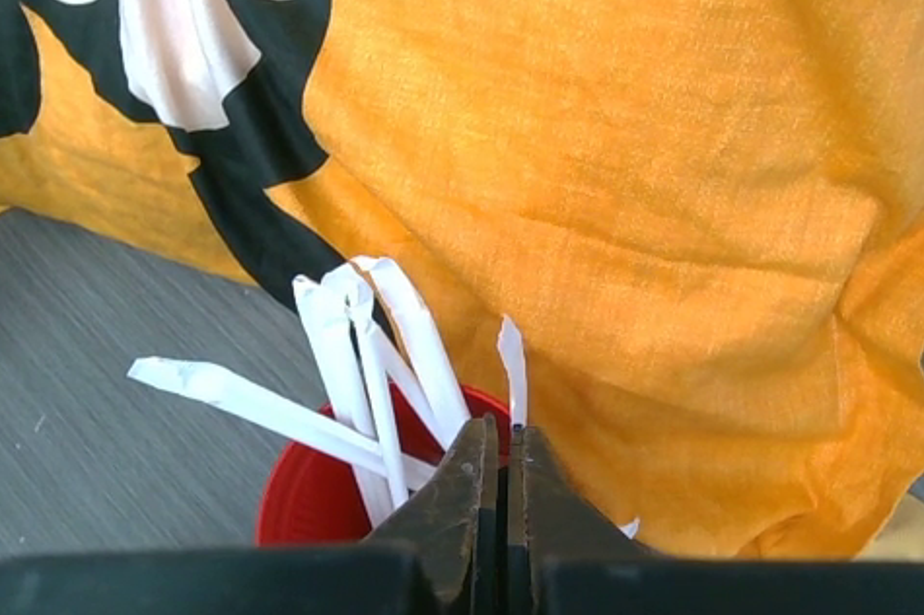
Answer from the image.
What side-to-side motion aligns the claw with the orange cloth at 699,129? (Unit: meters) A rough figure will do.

right 0.05

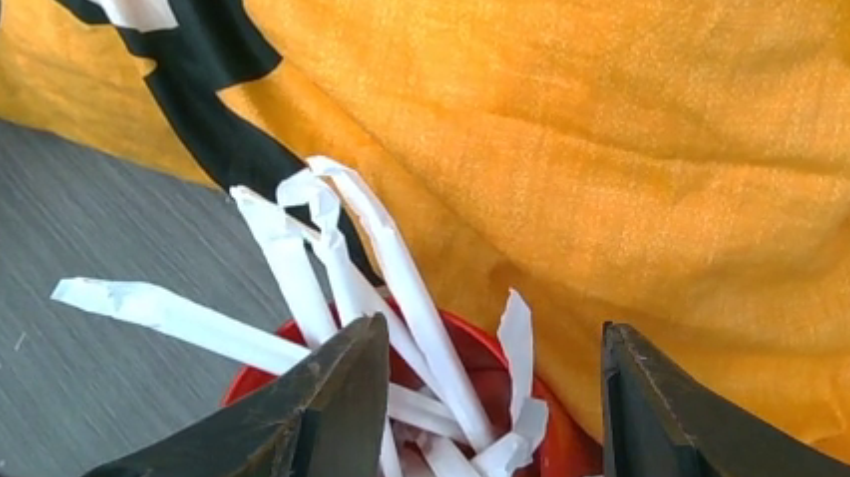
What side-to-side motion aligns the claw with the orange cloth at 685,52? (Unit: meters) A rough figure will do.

right 0.05

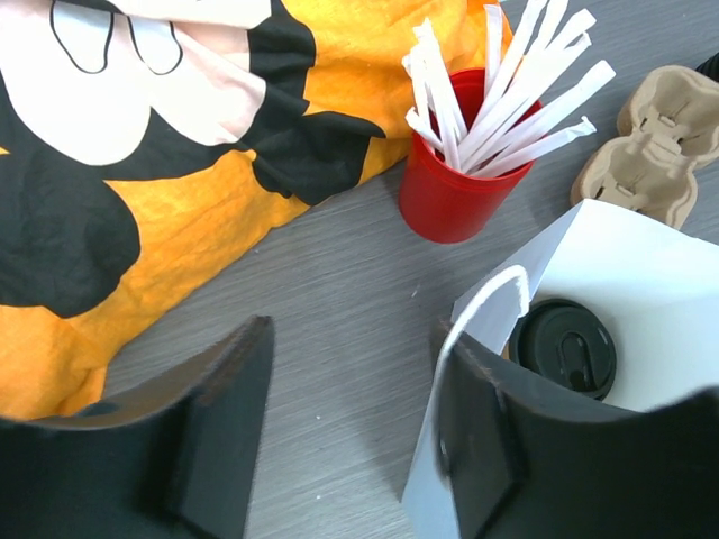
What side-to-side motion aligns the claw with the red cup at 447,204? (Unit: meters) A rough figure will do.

right 0.08

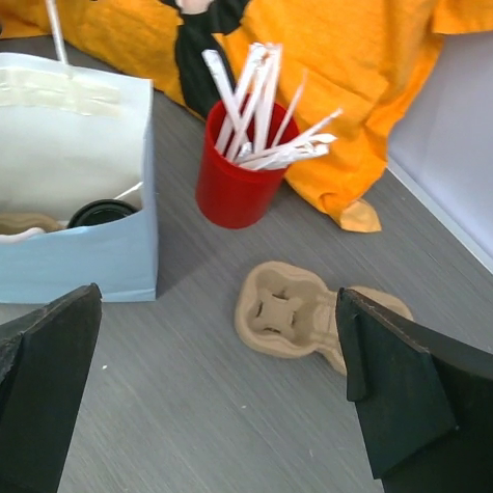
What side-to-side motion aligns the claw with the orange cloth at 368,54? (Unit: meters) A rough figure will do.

right 0.17

